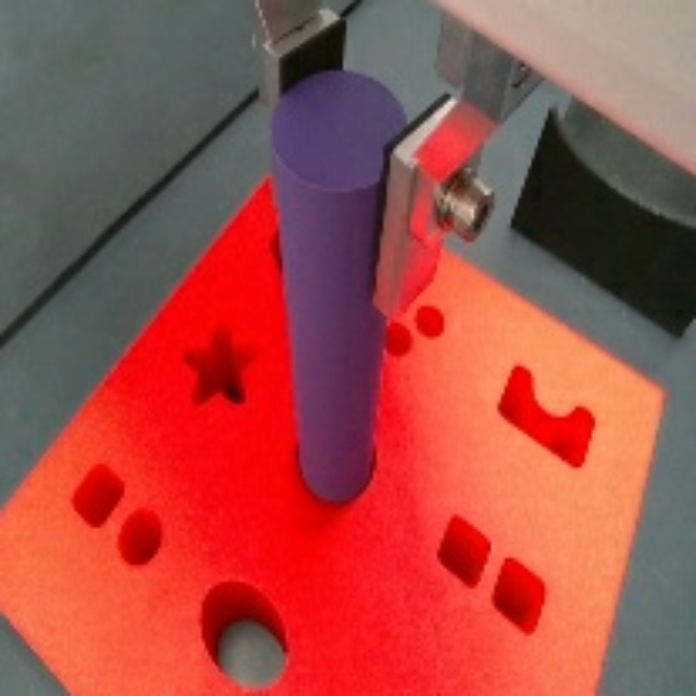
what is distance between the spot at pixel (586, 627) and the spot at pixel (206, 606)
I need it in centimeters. Approximately 15.3 cm.
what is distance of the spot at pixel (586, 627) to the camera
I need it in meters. Approximately 0.216 m.
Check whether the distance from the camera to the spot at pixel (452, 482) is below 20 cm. No.
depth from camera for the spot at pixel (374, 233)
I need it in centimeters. Approximately 12.5 cm.
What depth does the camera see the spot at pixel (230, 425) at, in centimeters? Approximately 24.1 cm.
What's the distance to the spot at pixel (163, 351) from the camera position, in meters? Approximately 0.255 m.
